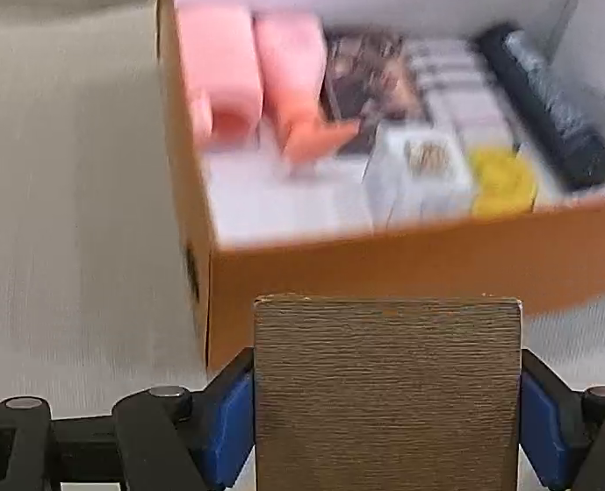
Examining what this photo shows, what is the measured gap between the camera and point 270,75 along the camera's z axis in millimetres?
374

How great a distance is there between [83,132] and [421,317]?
0.31m

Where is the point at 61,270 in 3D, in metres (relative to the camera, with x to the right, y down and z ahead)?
(-0.129, 0.014, 0.333)

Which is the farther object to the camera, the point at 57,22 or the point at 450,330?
the point at 57,22

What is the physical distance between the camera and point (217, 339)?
271 millimetres

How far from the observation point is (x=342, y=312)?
0.12 metres

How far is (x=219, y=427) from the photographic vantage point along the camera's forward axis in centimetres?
10.5

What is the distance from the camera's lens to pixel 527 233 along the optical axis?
0.26 meters

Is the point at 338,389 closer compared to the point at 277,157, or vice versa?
the point at 338,389

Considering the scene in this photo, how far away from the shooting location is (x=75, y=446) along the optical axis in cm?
9.2

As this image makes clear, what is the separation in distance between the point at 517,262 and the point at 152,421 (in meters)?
0.22

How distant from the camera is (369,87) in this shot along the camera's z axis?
39.1cm

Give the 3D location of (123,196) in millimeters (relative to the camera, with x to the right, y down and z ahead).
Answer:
(-102, -26, 360)

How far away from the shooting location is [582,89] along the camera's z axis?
423 millimetres

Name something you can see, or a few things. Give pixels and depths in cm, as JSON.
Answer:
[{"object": "box", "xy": [478, 253], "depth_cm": 26.3}, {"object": "brown block", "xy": [386, 413], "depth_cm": 12.2}]

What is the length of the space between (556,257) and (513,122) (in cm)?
16.2

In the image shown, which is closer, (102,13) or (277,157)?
(277,157)

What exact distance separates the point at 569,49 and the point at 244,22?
0.775 ft
